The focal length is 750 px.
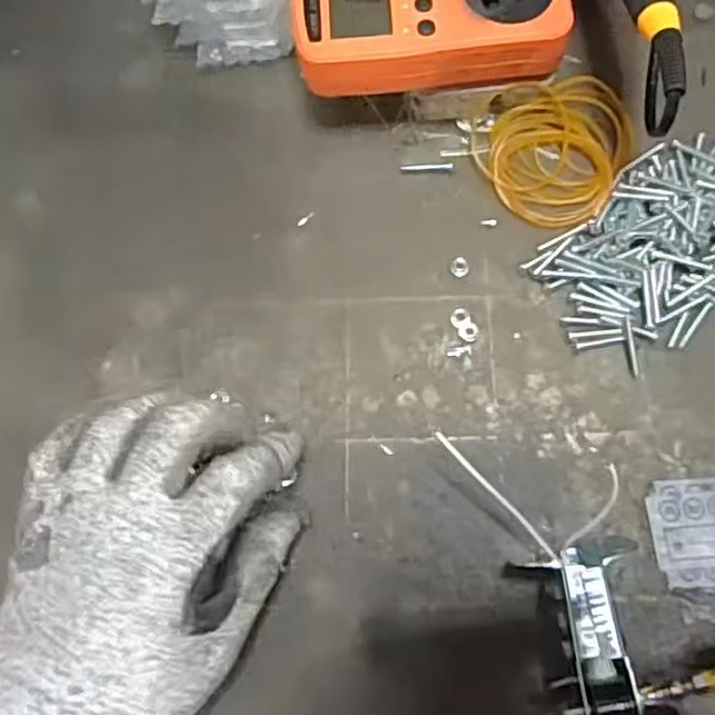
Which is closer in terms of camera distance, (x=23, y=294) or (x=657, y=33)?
(x=657, y=33)

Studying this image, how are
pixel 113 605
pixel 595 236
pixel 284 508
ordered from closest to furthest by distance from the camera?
pixel 113 605, pixel 284 508, pixel 595 236

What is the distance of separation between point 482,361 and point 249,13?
0.215m

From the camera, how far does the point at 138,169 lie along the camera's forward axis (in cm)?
39.3

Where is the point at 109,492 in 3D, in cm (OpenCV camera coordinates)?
(-8.5, 4.4, 27.6)

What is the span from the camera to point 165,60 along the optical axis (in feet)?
1.332

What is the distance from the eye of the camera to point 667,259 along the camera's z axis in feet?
1.139

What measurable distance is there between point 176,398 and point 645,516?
0.215m

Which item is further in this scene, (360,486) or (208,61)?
(208,61)

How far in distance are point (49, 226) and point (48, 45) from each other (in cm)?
11.6

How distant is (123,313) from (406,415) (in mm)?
146

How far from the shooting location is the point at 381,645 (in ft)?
1.082

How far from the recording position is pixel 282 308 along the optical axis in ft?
1.208

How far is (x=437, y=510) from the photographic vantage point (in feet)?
1.121

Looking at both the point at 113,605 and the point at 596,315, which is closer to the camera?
the point at 113,605

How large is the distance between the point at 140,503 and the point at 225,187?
0.588 feet

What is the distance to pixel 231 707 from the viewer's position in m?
0.327

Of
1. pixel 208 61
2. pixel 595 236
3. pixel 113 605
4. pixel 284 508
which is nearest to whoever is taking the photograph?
pixel 113 605

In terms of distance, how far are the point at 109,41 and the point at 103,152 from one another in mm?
72

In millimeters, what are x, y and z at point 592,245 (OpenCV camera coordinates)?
(113, -55, 352)

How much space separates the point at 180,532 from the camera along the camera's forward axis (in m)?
0.271

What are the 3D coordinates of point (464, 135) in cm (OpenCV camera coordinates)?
(5.6, -11.7, 37.6)

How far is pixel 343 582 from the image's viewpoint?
0.337 m
